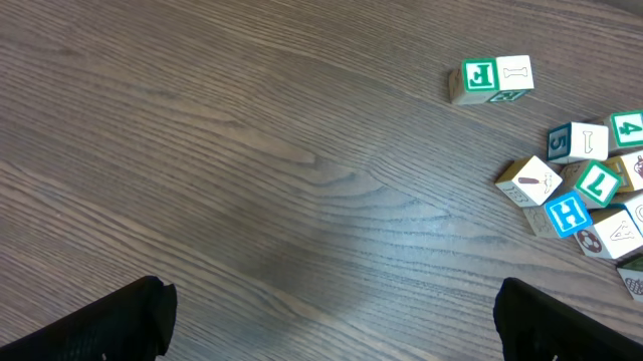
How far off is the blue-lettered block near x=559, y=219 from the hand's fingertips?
approx. 25.4 centimeters
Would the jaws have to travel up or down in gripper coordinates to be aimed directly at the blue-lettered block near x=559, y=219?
down
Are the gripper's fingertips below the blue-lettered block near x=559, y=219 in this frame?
yes
